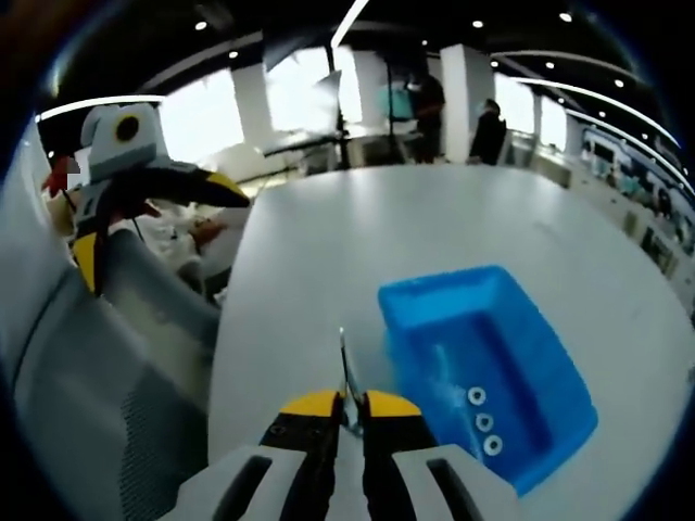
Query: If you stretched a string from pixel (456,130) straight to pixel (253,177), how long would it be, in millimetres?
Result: Roughly 3568 mm in a straight line.
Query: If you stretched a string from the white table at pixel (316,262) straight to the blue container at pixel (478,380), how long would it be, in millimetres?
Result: Roughly 232 mm in a straight line.
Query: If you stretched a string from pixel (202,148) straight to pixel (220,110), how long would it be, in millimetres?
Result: Roughly 747 mm in a straight line.
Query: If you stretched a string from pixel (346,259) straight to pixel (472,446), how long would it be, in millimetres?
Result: Roughly 250 mm in a straight line.
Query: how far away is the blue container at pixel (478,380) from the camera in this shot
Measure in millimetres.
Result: Estimated at 155 mm.
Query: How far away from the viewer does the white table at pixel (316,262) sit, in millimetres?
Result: It's about 300 mm away.
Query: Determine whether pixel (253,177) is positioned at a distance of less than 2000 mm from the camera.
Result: No.
